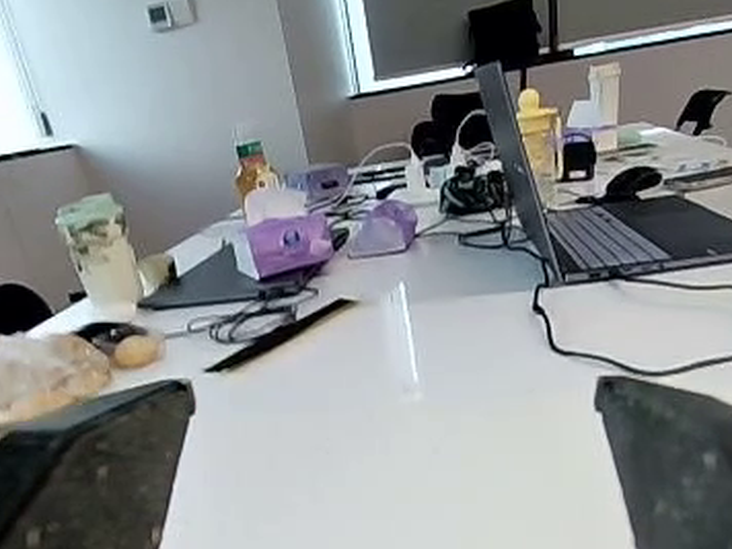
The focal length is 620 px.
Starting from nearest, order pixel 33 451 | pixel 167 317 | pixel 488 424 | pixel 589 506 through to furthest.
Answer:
1. pixel 33 451
2. pixel 589 506
3. pixel 488 424
4. pixel 167 317

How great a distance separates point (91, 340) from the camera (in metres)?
0.730

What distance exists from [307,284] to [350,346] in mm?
246

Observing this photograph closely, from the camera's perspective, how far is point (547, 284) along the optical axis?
0.689 metres

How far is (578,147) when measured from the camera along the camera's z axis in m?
1.224

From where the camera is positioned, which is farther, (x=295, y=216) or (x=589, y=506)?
(x=295, y=216)

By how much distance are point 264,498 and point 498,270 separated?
476mm

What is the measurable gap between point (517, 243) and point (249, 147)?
1.410 feet

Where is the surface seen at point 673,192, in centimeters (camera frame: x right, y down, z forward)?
(50.2, -13.4, 101.2)

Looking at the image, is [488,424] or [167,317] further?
[167,317]

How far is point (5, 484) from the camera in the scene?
6.7cm

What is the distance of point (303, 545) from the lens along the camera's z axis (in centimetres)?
34.2

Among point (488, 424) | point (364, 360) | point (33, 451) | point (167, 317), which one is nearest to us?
point (33, 451)

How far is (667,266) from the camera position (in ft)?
2.187

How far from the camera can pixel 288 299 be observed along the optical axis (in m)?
0.815

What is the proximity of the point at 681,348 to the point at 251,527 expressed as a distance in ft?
1.187

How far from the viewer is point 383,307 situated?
0.733 meters

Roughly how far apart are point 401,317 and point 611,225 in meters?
0.356

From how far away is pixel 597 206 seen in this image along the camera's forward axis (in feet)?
3.182

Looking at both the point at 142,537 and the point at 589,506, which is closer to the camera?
the point at 142,537

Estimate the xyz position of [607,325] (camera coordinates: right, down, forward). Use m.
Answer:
(0.222, 0.047, 0.559)

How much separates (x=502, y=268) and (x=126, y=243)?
20.21 inches

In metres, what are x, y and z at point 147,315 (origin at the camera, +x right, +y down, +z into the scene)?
(-0.289, 0.057, 0.856)
